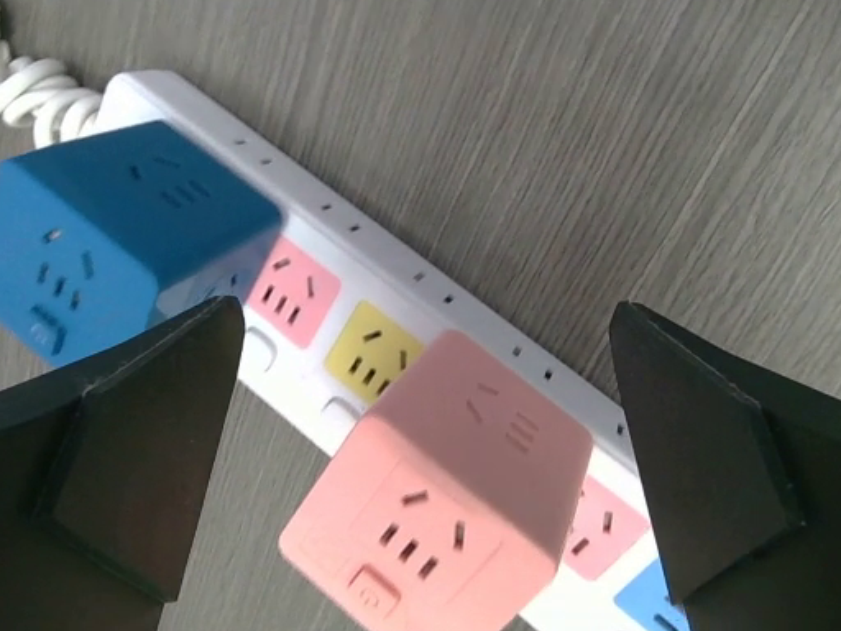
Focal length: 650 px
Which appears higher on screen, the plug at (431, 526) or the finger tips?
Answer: the finger tips
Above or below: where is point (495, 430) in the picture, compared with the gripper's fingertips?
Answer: below
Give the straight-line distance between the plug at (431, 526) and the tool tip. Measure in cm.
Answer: 5.4
